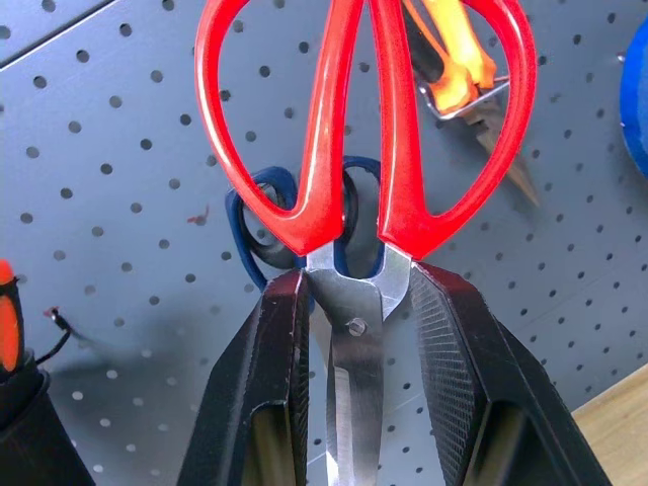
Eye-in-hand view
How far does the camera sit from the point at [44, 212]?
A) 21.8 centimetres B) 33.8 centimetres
A)

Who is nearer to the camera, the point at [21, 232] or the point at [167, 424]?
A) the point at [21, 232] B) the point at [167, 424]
A)

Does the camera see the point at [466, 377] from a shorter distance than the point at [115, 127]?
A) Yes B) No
A)

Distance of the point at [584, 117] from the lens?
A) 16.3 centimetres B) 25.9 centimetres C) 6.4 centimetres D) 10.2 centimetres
B)

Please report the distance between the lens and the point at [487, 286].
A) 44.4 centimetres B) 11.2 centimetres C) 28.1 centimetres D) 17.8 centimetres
C)

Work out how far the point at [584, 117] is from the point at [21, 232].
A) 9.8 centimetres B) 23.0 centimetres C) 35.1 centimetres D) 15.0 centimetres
C)

